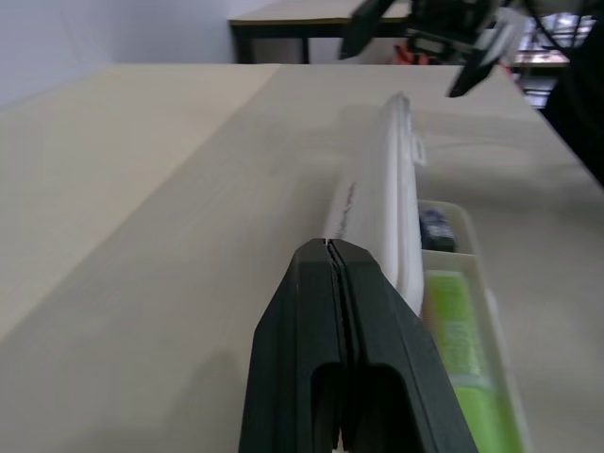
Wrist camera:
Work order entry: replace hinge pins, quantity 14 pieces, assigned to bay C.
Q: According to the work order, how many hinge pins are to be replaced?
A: 14 pieces
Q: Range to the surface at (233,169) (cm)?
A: The surface at (233,169) sits about 35.8 cm away.
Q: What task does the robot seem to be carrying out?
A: Opening or closing a case
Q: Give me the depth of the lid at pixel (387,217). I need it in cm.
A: Around 13.2 cm.
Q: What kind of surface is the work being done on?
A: It is being done on a plain, pale, flat tabletop.
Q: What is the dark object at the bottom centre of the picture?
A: It is the black gripper of the robot or hand-held device carrying the camera.
